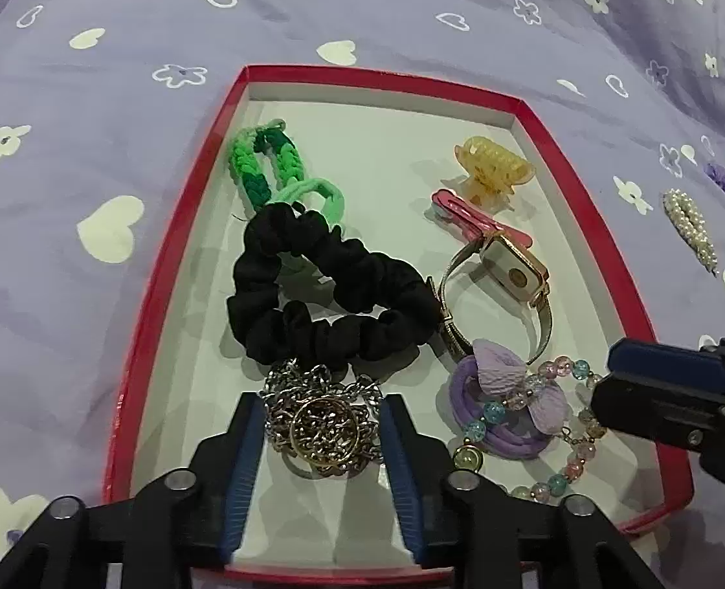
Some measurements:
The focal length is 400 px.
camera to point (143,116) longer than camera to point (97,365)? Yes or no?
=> Yes
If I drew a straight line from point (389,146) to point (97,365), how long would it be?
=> Straight line: 0.206 m.
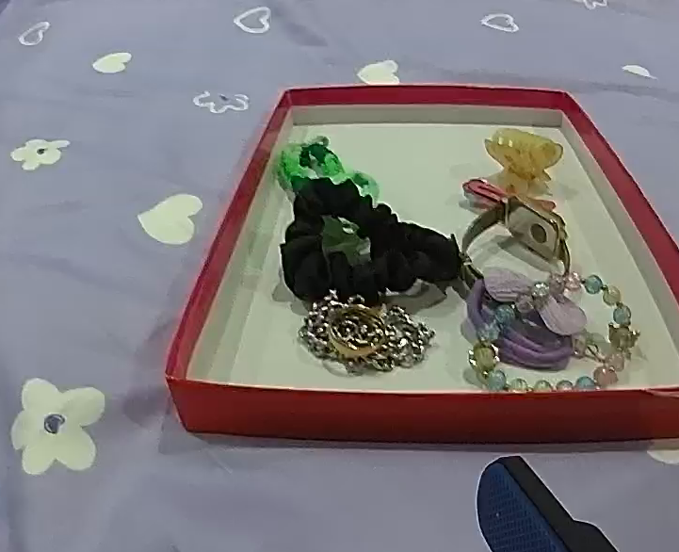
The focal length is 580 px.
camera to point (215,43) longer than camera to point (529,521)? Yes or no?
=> Yes
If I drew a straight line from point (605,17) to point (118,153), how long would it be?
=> Straight line: 0.506 m.
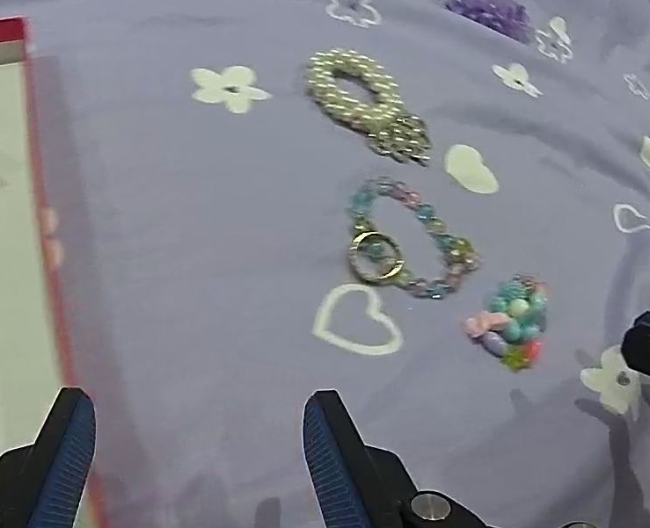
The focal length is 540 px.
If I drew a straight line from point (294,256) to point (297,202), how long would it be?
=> Straight line: 0.032 m.
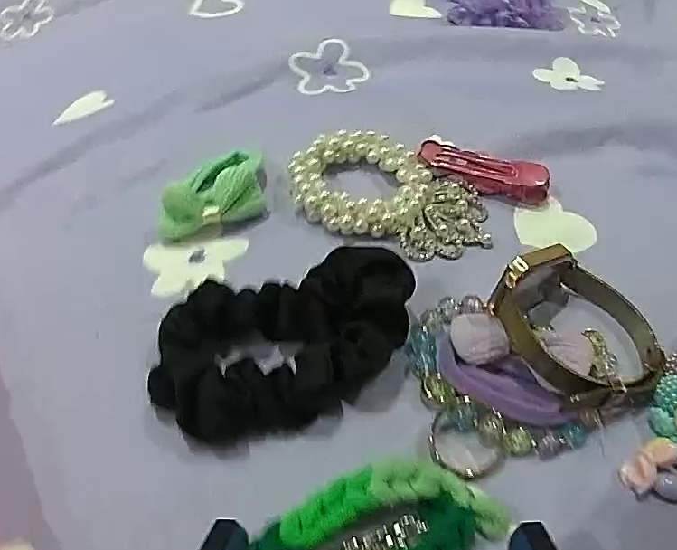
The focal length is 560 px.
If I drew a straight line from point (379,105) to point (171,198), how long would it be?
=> Straight line: 0.122 m.
